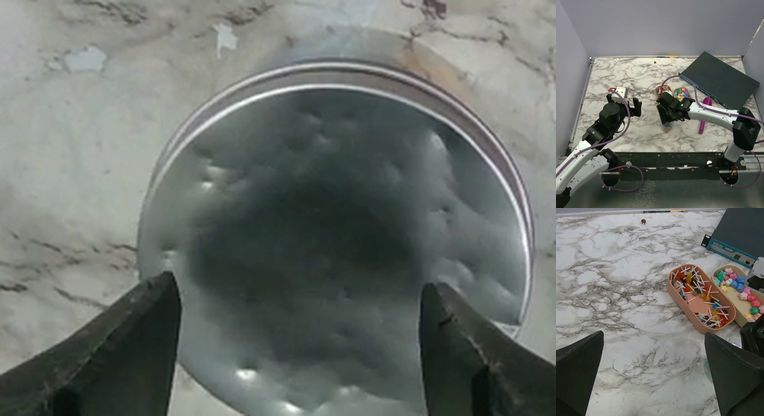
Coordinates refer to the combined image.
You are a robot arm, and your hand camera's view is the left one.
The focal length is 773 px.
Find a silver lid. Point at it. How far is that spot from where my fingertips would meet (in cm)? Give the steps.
Where the fingertips would meet: at (296, 303), depth ≈ 14.9 cm
Silver lid: at (336, 240), depth ≈ 15.5 cm
Forward = object depth − fingertip depth = 15.5 − 14.9 = 0.6 cm
Right of the fingertips ≈ 0.8 cm
Down from the fingertips ≈ -1.2 cm
Total distance = √(forward² + right² + down²) = √(0.6² + 0.8² + (-1.2)²) = 1.6 cm
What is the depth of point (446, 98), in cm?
15.6
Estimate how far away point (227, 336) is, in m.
0.166
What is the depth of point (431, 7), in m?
0.205
